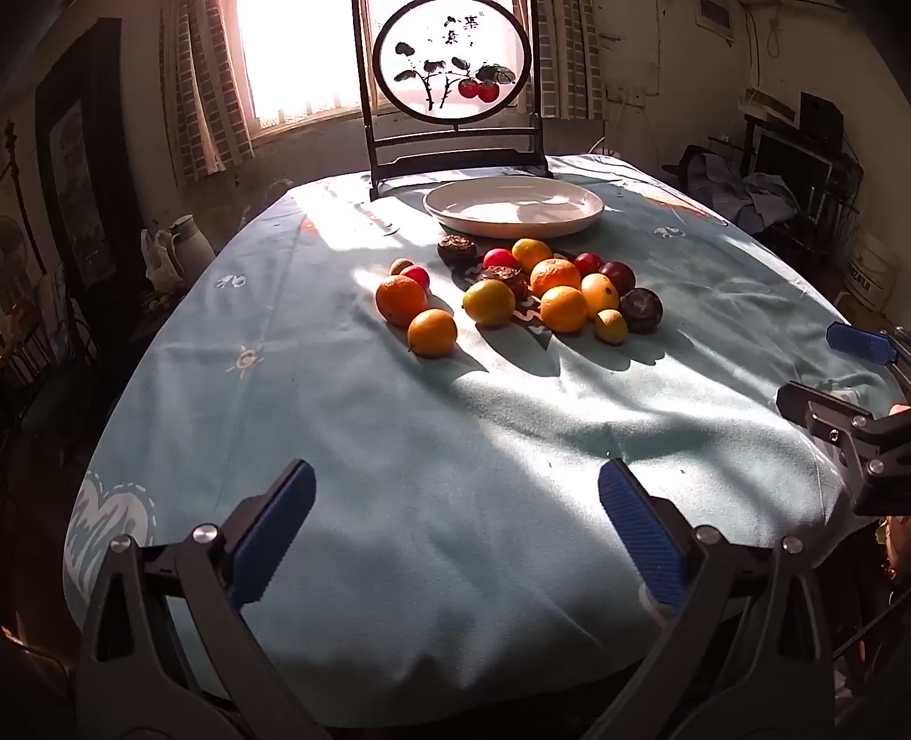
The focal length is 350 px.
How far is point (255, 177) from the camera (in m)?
1.061
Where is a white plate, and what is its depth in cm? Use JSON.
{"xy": [504, 206], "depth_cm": 49.5}
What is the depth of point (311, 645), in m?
0.114
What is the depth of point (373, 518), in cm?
17.0
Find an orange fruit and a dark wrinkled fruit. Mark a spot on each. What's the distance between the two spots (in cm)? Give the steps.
Orange fruit: at (399, 296), depth: about 27.8 cm
Dark wrinkled fruit: at (640, 307), depth: about 27.0 cm
Difference across the image: about 20.5 cm
Depth difference = 27.8 - 27.0 = 0.8 cm
Straight-line distance = sqrt(difference across the image^2 + depth difference^2) = sqrt(20.5^2 + 0.8^2) = 20.5 cm
